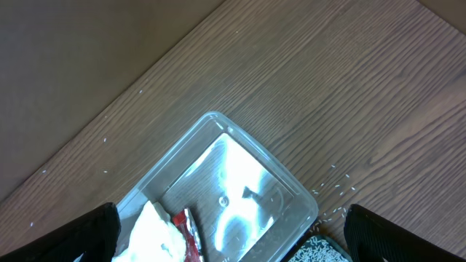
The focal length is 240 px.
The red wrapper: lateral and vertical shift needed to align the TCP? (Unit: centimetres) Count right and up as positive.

[-7.2, -20.1]

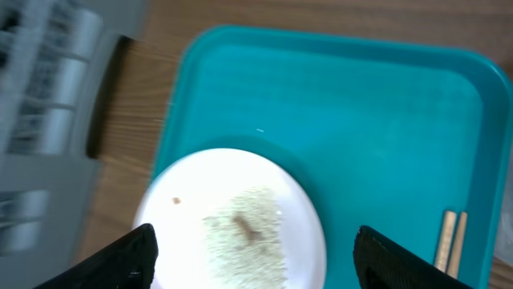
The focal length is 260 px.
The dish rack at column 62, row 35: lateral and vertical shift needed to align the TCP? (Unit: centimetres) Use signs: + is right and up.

[-18.5, 6.3]

